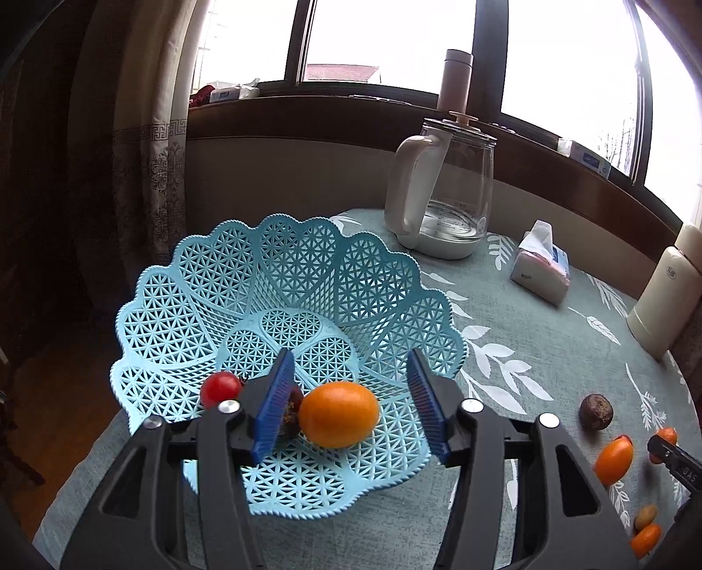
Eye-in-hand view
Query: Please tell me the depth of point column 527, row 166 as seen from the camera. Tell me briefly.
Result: About 441 mm.
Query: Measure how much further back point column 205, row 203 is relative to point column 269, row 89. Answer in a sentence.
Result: Point column 205, row 203 is 137 mm farther back.
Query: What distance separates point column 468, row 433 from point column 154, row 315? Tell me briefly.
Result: Straight line: 188 mm.
